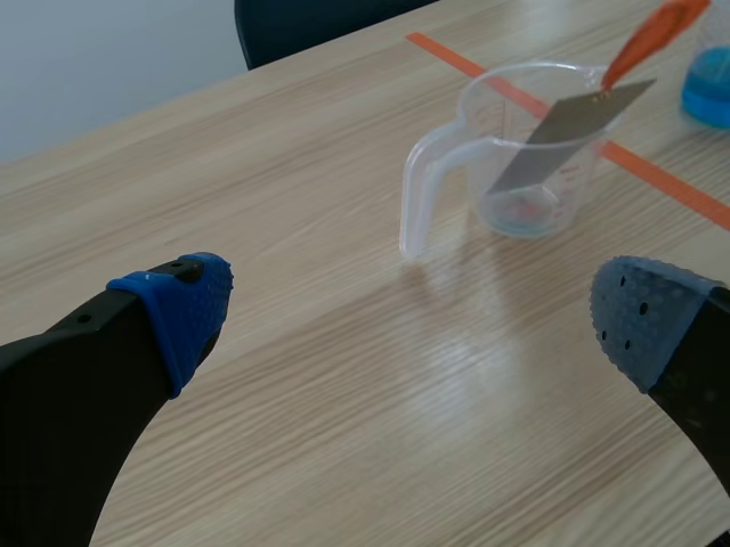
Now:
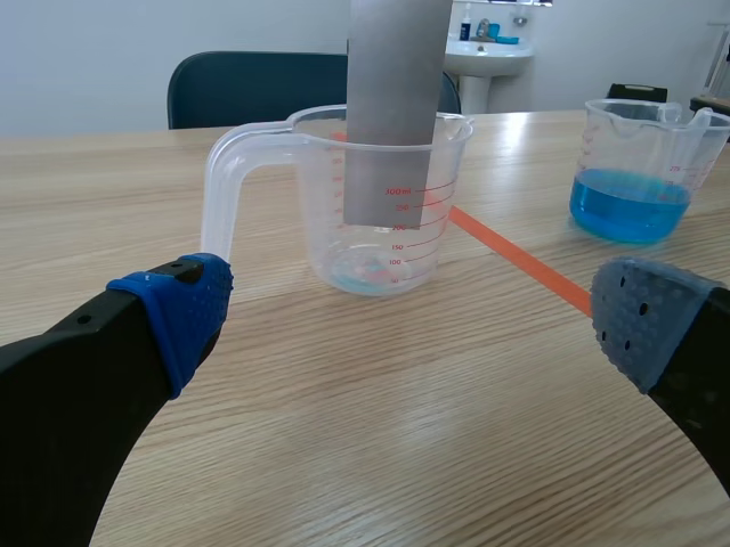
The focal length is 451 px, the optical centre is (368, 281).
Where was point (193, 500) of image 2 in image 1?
[482, 413]
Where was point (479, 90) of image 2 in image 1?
out of view
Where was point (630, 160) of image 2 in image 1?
out of view
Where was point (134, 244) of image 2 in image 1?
[317, 219]
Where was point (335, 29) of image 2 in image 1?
out of view
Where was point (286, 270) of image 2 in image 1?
[451, 222]
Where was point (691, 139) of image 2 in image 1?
out of view
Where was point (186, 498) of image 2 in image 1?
[477, 413]
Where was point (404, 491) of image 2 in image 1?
[610, 389]
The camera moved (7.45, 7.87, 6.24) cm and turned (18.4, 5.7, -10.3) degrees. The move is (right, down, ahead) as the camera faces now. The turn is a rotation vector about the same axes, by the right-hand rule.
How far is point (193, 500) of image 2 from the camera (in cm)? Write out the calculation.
Same point in image 1: (482, 413)
Lens distortion: small
Without the rotation = (482, 413) rotated by (-18.4, -5.7, 10.3) degrees = (407, 607)
Disparity in x = 407 − 193 = 214 px
Pixels from centre = 407 − 368 = 39 px
Depth = (focal length × move right − pixels from centre × move ahead) ÷ disparity = (451 × 7.45 − 39 × 6.24) ÷ 214 = (3359.95 − 243.36) ÷ 214 = 3116.59 ÷ 214 = 14.6 cm
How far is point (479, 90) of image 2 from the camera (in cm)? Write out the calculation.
Same point in image 1: out of view, so can't triangulate
Estimated depth ≈ 209.8 cm
